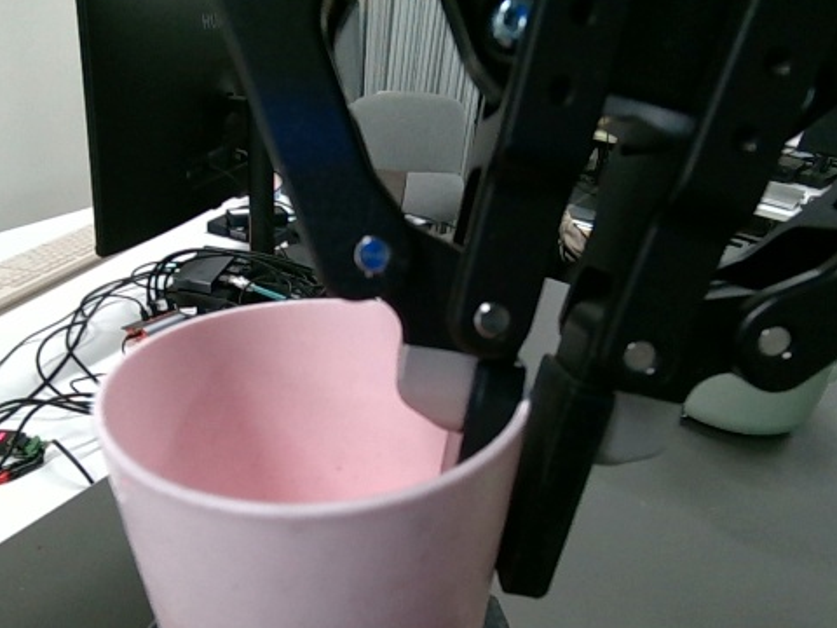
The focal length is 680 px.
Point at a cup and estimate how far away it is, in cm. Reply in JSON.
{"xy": [313, 559], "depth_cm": 9.0}
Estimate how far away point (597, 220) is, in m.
0.116
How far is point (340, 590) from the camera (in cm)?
9.4
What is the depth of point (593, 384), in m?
0.113
